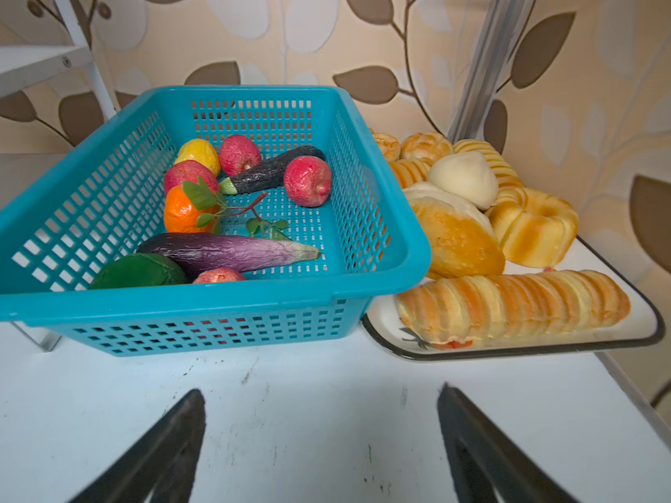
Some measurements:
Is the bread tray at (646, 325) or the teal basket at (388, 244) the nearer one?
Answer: The teal basket.
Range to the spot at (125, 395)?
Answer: 20 cm.
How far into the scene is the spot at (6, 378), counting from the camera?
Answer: 20 cm.
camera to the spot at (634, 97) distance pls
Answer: 28 cm.
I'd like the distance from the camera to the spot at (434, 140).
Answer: 41 cm.
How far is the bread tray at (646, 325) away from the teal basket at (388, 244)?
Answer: 24 cm.
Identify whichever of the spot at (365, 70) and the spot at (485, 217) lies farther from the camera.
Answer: The spot at (365, 70).
